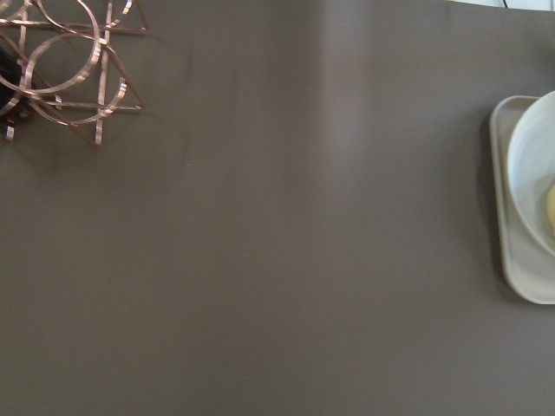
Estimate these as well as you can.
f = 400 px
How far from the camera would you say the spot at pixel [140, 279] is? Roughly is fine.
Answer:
The spot at pixel [140, 279] sits about 361 mm away.
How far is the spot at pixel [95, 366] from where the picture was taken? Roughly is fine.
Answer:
I'd say 345 mm.
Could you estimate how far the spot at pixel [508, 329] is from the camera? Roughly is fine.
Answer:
The camera is 394 mm from the spot at pixel [508, 329].
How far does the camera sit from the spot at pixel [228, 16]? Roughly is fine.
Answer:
The camera is 412 mm from the spot at pixel [228, 16].
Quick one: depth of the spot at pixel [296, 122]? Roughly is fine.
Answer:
402 mm.
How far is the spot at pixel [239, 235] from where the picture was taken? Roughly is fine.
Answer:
Approximately 377 mm.
